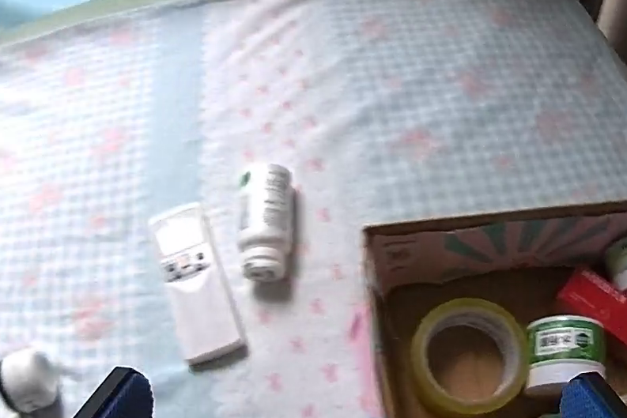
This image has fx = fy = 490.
When the white remote is dragged toward the photo's centre, which side of it leads, right or left? -> right
Which way should the white remote slide to reach the nearer side edge of the photo, left or right? -> left
